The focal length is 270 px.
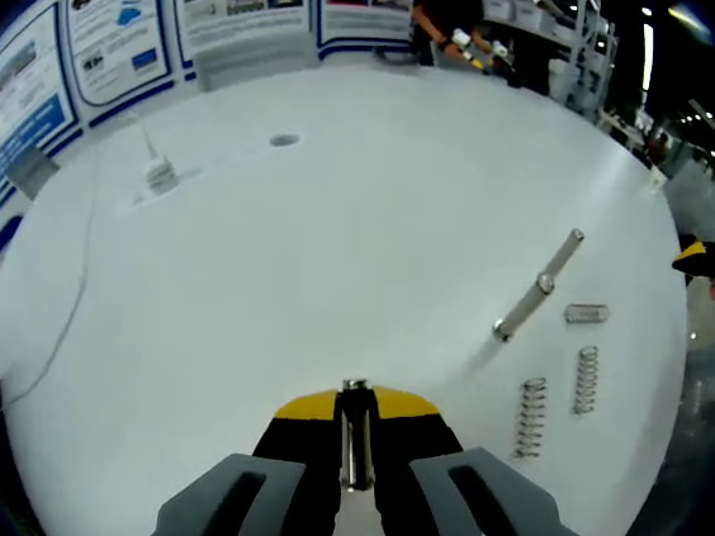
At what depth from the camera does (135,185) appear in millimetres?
275

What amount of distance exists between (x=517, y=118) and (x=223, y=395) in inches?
30.46

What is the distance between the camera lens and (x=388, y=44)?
179.4 centimetres

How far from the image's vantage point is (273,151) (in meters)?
0.312

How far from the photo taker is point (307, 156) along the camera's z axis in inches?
11.89

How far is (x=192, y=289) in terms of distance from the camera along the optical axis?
0.178 m

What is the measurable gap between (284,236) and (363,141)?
0.197 meters

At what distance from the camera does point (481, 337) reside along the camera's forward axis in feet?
0.540

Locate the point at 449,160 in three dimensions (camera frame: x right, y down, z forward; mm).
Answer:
(119, -138, 314)

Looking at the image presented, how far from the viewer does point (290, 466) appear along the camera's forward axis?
5.4 centimetres

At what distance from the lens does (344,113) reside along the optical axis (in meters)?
0.408

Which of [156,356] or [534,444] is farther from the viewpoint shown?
[156,356]

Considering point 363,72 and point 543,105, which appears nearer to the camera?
point 363,72

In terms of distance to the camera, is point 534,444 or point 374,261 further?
point 374,261

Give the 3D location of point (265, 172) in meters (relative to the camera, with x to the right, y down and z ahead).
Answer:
(-0.103, -0.107, 0.277)

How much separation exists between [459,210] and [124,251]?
34.3 centimetres

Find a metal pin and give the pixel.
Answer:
[353,442]

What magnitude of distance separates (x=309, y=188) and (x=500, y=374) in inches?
9.17
